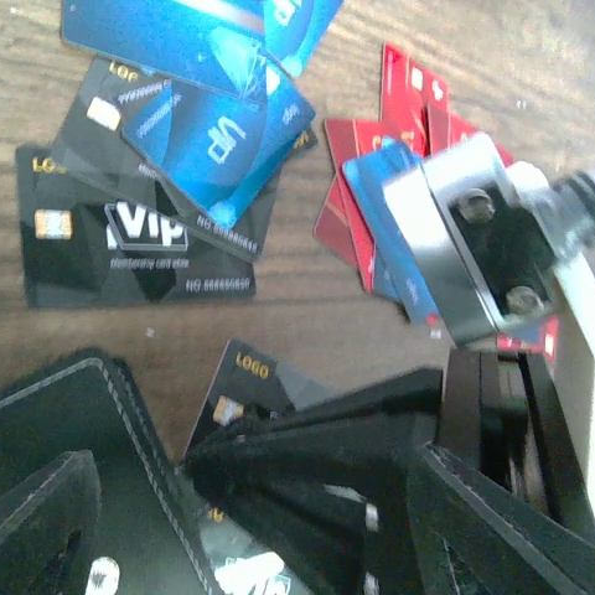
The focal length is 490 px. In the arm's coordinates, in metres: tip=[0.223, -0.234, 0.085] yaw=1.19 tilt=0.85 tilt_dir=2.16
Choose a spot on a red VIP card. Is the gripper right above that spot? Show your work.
Red VIP card: at (410, 86)
Spot straight below the gripper: (131, 455)
Offset right in the picture ≈ 0.152 m
Offset up in the picture ≈ 0.194 m
Picture right, in the arm's axes = (cos(yaw), sin(yaw)) = (cos(1.19), sin(1.19)) = (0.372, 0.928)
Picture up, in the arm's axes = (-sin(yaw), cos(yaw)) = (-0.928, 0.372)
Move = offset right × picture right + offset up × picture up = 0.152 × (0.372, 0.928) + 0.194 × (-0.928, 0.372) = (-0.123, 0.213) m
Target = tip + move = (0.223, -0.234) + (-0.123, 0.213) = (0.100, -0.021) m
Length of the move = √((-0.123)² + 0.213²) = 0.246 m
Lined up (within 0.02 m)? 0.246 ≥ 0.02, so no
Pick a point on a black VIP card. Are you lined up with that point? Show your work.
Black VIP card: at (99, 248)
Spot straight below the gripper: (131, 455)
Offset right in the picture ≈ -0.015 m
Offset up in the picture ≈ 0.069 m
Picture right, in the arm's axes = (cos(yaw), sin(yaw)) = (cos(1.19), sin(1.19)) = (0.372, 0.928)
Picture up, in the arm's axes = (-sin(yaw), cos(yaw)) = (-0.928, 0.372)
Move = offset right × picture right + offset up × picture up = -0.015 × (0.372, 0.928) + 0.069 × (-0.928, 0.372) = (-0.070, 0.012) m
Target = tip + move = (0.223, -0.234) + (-0.070, 0.012) = (0.153, -0.222) m
Length of the move = √((-0.070)² + 0.012²) = 0.071 m
Lined up (within 0.02 m)? 0.071 ≥ 0.02, so no
